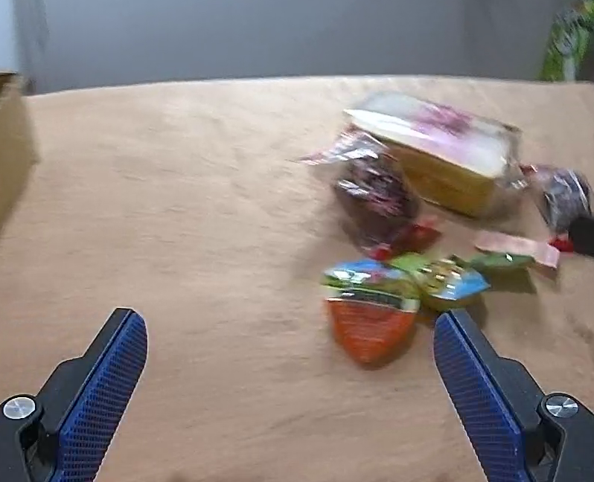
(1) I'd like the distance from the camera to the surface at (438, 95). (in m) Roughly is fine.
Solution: approximately 0.39m
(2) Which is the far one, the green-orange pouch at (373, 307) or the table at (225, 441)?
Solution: the green-orange pouch
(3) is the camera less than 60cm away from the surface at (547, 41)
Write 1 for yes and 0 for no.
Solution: 0
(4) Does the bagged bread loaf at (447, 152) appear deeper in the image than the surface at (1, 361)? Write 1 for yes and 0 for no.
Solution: 1
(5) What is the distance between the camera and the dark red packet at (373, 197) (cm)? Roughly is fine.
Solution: approximately 23cm
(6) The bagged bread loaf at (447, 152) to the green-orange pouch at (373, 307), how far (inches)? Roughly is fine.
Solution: approximately 5in
